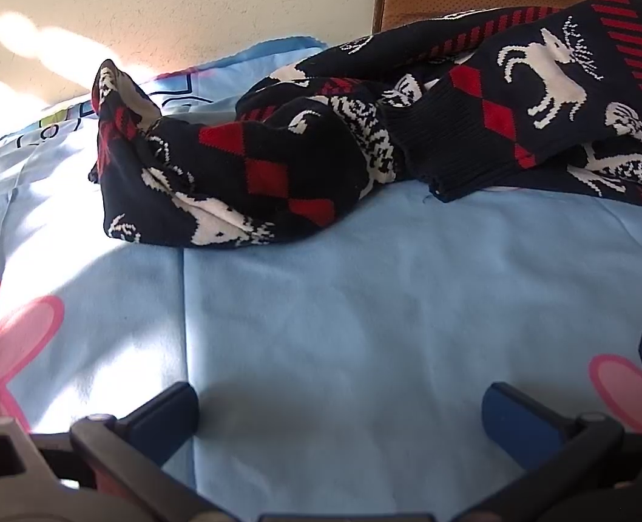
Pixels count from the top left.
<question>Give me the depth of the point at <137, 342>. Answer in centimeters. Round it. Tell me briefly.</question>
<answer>Depth: 16 centimeters.</answer>
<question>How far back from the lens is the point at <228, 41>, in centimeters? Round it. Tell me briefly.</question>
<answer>Depth: 51 centimeters.</answer>
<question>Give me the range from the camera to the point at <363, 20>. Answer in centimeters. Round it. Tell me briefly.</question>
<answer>53 centimeters.</answer>
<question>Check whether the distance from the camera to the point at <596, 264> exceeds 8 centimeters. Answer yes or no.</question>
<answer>yes</answer>
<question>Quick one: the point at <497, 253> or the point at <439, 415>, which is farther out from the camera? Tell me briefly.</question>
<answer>Probably the point at <497, 253>.</answer>
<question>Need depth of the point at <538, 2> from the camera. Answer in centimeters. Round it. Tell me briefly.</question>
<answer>Roughly 53 centimeters.</answer>
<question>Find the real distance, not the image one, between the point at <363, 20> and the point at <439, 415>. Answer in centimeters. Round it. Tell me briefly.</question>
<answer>About 53 centimeters.</answer>
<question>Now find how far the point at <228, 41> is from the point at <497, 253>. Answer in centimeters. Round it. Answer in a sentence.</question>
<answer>I'd say 46 centimeters.</answer>
